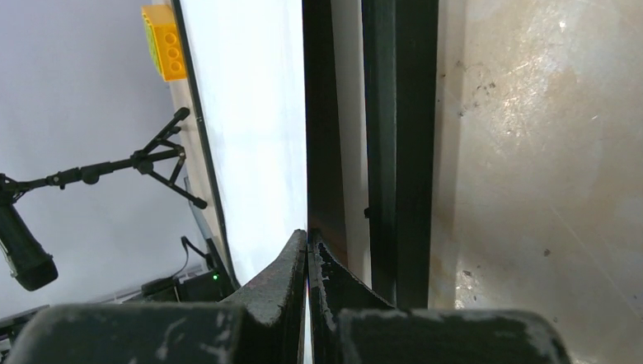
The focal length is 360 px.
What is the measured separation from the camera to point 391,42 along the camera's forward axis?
0.098 metres

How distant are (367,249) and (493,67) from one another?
9.2cm

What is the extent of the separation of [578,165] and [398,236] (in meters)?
0.057

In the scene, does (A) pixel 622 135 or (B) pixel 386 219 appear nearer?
(A) pixel 622 135

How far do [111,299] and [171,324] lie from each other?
1.001 meters

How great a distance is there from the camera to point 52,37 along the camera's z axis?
1.894ft

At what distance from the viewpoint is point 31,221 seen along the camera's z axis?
2.272ft

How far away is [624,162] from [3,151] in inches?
32.67

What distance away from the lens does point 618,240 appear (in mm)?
71

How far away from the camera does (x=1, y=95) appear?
0.580 m

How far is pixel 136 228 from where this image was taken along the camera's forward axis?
811mm

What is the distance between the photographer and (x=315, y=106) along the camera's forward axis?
0.158m

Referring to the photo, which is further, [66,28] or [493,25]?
[66,28]

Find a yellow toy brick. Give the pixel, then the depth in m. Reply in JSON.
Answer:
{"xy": [165, 42], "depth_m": 0.398}

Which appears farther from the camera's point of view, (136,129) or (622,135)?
(136,129)

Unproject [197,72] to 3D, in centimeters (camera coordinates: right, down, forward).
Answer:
(-12.8, -11.3, 36.5)

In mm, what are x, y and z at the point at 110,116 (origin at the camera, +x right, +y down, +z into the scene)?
(-404, -125, 675)

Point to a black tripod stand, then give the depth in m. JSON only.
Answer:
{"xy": [138, 161], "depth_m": 0.539}

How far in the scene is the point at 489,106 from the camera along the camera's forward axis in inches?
3.51
